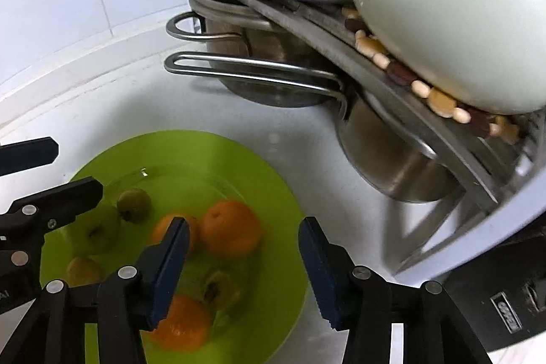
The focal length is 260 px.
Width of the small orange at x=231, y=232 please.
The small orange at x=231, y=232 is roughly 1.6 inches across.
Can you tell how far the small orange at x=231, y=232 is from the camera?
The small orange at x=231, y=232 is at a depth of 6.2 inches.
